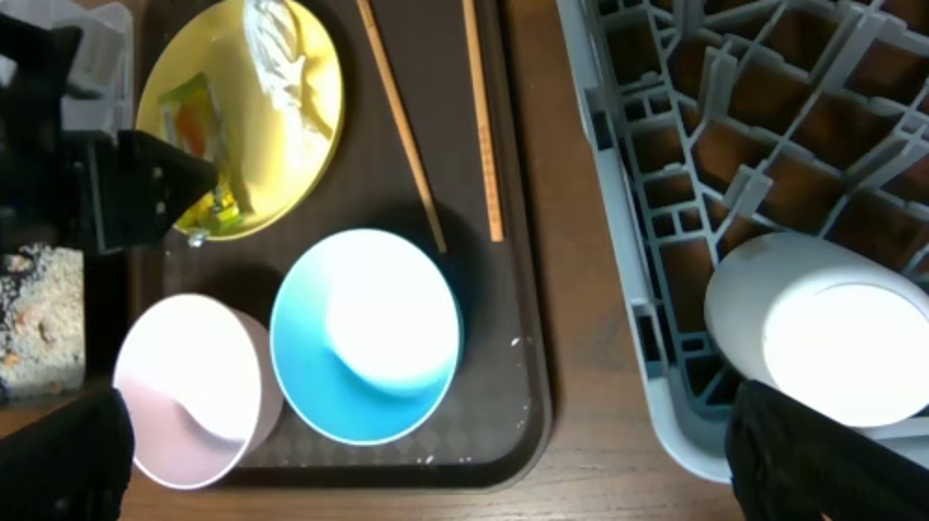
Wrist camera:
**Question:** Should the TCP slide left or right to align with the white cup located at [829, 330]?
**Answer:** Right, as far as I can tell.

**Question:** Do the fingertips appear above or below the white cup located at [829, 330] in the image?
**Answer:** The fingertips appear below the white cup located at [829, 330] in the image.

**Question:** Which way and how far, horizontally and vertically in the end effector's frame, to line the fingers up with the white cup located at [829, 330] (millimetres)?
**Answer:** You'd move 142 millimetres right and 50 millimetres down.

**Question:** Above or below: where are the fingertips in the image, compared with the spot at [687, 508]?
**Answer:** In the image, the fingertips are above the spot at [687, 508].

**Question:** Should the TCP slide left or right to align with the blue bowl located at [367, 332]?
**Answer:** Left, as far as I can tell.

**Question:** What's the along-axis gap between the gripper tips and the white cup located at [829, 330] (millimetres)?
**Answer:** 101 millimetres or so.

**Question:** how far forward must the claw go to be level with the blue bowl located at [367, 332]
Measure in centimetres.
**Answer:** Close to 24.5 centimetres.

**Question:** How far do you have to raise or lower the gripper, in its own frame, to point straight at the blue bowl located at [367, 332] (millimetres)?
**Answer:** Go 154 millimetres down.

